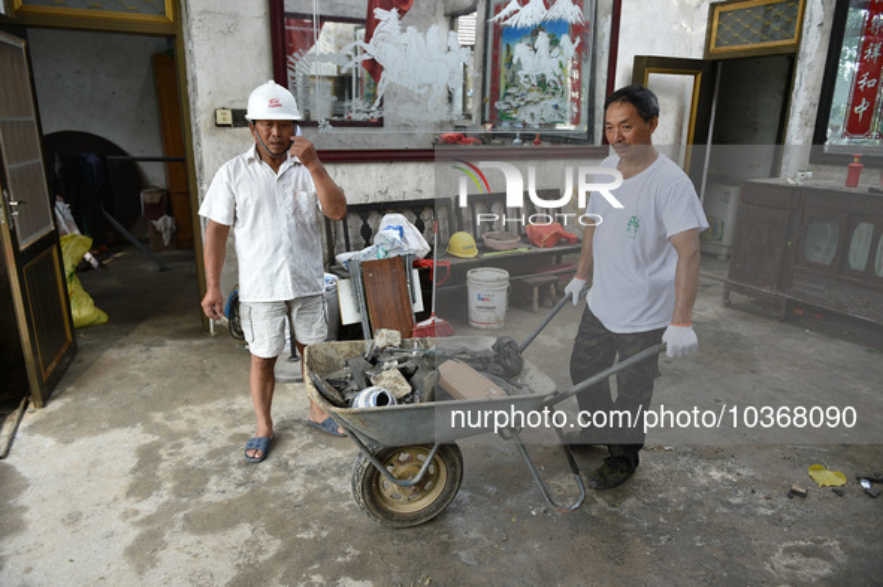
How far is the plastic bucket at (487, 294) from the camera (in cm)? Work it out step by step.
Edge pixels: (487, 267), (487, 330)
Real span ≈ 28.8 cm
Span in the image = 330 - 267 = 63 px
Focal length ≈ 600 px
Depth = focal length * real span / span in the image = 600 * 28.8 / 63 = 274.3 cm
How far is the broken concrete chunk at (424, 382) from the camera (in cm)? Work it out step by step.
Edge pixels: (424, 367), (424, 402)
Real span ≈ 15.2 cm
Span in the image = 402 - 367 = 35 px
Depth = focal length * real span / span in the image = 600 * 15.2 / 35 = 260.6 cm
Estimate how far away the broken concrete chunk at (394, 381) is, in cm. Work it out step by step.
Edge pixels: (381, 371), (402, 399)
Real span ≈ 15.2 cm
Span in the image = sqrt((402 - 381)^2 + (399 - 371)^2) = 35 px
Depth = focal length * real span / span in the image = 600 * 15.2 / 35 = 260.6 cm
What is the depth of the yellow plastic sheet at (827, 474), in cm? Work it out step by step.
Edge pixels: (807, 471), (846, 484)
Real span ≈ 20.8 cm
Span in the image = sqrt((846 - 807)^2 + (484 - 471)^2) = 41 px
Depth = focal length * real span / span in the image = 600 * 20.8 / 41 = 304.4 cm
